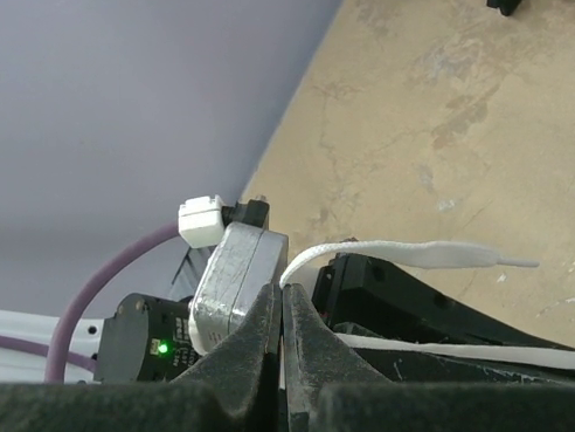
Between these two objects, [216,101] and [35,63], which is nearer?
[35,63]

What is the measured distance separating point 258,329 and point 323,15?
0.694 metres

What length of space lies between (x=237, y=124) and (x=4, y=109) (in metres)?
0.300

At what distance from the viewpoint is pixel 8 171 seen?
2.119 feet

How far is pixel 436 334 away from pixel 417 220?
253mm

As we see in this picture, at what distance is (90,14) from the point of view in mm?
608

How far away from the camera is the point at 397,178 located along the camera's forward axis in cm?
49.5

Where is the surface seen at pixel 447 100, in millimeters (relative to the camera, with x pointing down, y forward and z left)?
(-106, 474, -147)

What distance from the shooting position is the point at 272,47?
71.6cm

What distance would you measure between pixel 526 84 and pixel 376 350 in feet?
1.008

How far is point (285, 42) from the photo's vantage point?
0.720m

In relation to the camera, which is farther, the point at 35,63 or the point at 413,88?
the point at 35,63

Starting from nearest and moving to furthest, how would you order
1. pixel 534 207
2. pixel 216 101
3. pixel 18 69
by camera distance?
pixel 534 207
pixel 18 69
pixel 216 101

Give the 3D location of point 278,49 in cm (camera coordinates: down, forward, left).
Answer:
(-23.1, 72.2, 1.2)

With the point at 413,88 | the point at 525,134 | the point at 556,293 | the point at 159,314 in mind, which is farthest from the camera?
the point at 413,88

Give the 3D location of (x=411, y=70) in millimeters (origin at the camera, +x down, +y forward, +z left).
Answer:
(-147, 523, -126)

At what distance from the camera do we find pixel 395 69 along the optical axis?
1.784 ft

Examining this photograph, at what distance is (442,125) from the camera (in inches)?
18.43

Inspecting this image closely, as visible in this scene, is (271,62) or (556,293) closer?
(556,293)

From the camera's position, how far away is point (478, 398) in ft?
0.109

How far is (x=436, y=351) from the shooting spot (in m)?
0.209

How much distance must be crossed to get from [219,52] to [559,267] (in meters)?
0.510

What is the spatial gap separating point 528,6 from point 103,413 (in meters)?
0.489
